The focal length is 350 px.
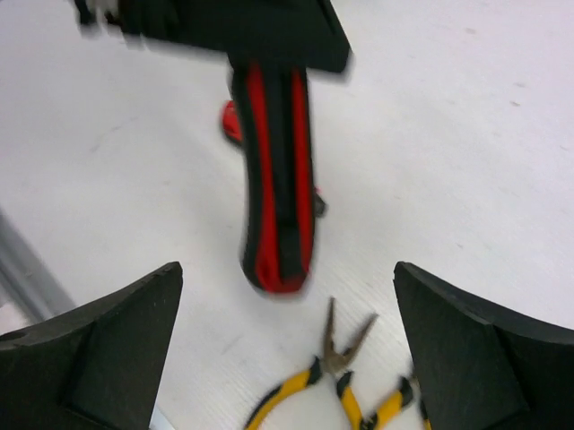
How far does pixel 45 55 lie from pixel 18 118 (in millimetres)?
90

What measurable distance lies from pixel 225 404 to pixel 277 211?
233 mm

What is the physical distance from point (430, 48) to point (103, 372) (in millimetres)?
466

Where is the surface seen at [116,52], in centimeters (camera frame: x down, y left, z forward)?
(-20.3, 21.5, 42.8)

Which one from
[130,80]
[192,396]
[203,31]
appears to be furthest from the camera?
[130,80]

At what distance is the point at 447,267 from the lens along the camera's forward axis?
0.349 meters

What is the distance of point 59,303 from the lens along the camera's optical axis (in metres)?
0.347

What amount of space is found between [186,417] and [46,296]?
18.5 centimetres

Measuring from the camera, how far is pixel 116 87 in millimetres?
414

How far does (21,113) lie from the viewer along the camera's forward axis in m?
0.407

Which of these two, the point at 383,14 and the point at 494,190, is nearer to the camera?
the point at 494,190

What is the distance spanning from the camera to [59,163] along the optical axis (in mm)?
388

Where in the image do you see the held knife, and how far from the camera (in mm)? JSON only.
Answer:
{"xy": [273, 179], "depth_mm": 163}

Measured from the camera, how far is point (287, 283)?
19.1cm

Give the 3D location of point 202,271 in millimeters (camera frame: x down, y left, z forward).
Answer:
(54, 89, 352)

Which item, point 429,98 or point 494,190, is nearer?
point 494,190

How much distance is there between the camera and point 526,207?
0.365 meters

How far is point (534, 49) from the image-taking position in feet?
1.373
